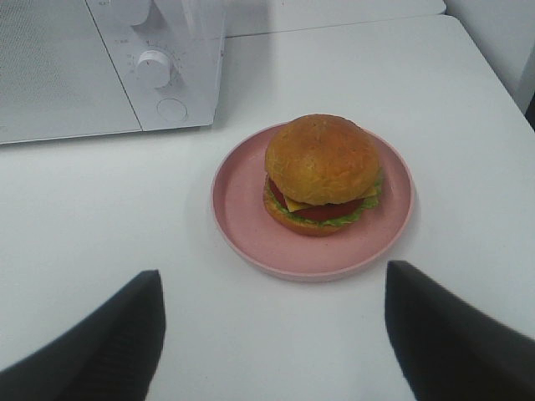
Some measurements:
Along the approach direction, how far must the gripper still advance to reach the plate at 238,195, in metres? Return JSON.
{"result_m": 0.325}
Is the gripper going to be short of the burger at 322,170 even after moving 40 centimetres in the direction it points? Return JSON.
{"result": false}
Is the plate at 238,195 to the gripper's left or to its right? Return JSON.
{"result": "left"}
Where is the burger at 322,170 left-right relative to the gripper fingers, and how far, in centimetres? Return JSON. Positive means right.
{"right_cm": 5.1}
